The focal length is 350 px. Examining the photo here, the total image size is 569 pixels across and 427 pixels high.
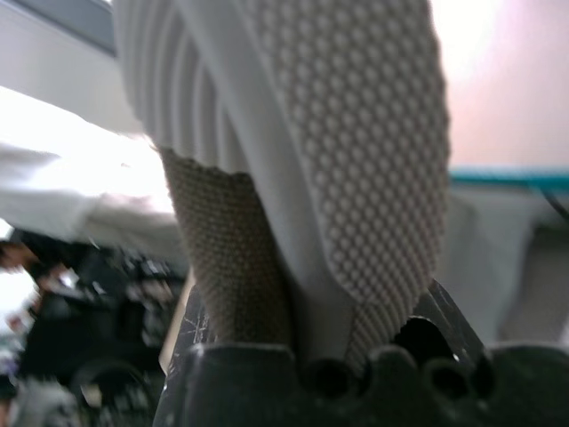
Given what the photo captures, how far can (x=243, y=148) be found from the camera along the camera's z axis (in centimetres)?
6.2

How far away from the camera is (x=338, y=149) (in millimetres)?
61

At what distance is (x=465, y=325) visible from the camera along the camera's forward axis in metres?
0.070

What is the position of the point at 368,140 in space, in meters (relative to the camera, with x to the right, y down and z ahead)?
(0.015, -0.012, 0.060)

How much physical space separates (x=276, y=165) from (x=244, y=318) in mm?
31

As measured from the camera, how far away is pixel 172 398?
6.4cm

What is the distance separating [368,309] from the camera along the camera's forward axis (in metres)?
0.070

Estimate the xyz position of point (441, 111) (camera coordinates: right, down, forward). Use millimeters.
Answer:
(27, -17, 60)

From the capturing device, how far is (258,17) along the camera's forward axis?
53 millimetres

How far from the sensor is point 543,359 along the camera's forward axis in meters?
0.058

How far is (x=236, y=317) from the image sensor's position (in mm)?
69

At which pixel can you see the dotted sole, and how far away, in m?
[355, 133], 0.060 m

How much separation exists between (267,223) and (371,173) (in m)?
0.022

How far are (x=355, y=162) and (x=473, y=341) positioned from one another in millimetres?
42

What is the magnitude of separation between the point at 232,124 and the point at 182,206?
0.019m
